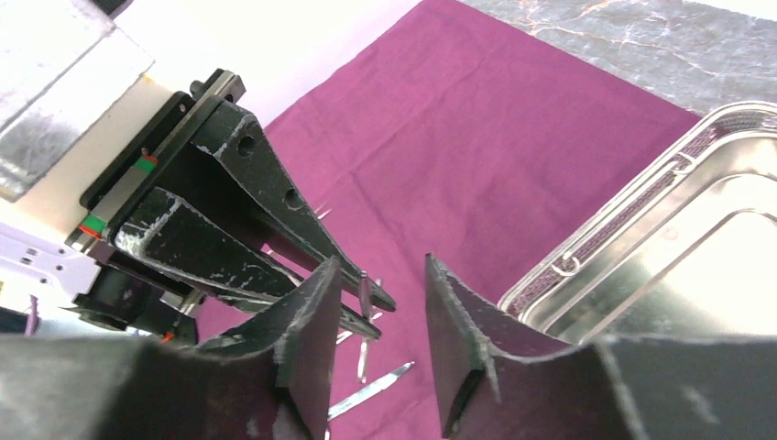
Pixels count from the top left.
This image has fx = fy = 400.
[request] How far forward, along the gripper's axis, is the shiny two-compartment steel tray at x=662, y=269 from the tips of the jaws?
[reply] 0.084 m
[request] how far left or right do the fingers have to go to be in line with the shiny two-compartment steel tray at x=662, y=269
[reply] 0.218 m right
